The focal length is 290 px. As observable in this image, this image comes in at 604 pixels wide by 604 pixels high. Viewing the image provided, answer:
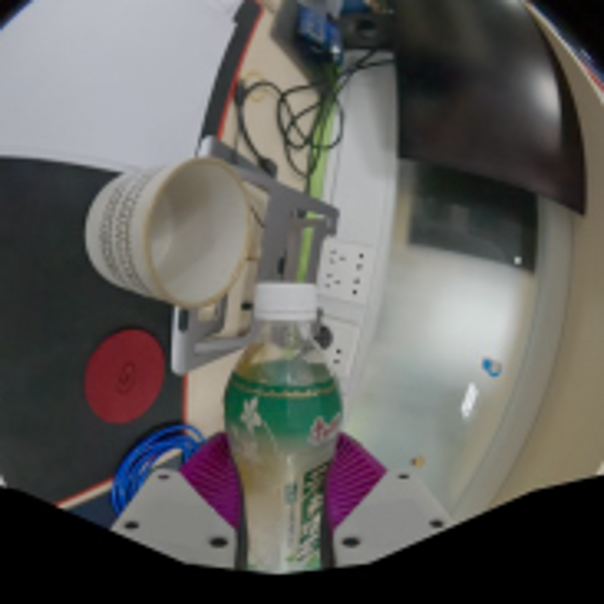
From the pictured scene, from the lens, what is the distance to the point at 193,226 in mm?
197

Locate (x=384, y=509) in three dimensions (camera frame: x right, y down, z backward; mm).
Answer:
(28, 66, -72)

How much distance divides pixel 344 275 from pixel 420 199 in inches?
6.95

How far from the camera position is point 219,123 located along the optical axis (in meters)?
0.233

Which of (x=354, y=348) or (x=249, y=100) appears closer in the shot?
(x=249, y=100)

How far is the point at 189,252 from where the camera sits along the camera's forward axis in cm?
19.8

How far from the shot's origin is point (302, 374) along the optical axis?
0.108 m

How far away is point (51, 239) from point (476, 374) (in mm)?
523

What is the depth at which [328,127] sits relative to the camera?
0.424m

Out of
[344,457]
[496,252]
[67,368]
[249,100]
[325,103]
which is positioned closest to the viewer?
[344,457]

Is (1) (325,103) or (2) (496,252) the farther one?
(1) (325,103)

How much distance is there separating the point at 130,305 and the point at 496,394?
1.638 feet

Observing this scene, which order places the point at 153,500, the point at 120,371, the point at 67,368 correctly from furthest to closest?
the point at 120,371, the point at 67,368, the point at 153,500

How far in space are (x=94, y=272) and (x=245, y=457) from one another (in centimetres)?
15.8

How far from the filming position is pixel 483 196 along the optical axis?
0.364m

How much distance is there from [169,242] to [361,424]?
0.411 metres

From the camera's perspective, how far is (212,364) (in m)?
0.317

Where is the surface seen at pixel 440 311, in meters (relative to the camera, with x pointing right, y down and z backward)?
(0.213, 0.013, -0.406)

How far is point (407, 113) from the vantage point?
0.316 metres

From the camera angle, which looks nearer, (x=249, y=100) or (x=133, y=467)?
(x=133, y=467)

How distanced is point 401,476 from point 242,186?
0.174 m

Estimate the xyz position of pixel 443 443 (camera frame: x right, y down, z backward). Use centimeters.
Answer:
(24.3, 23.2, -39.7)

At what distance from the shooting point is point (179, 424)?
27.9 centimetres
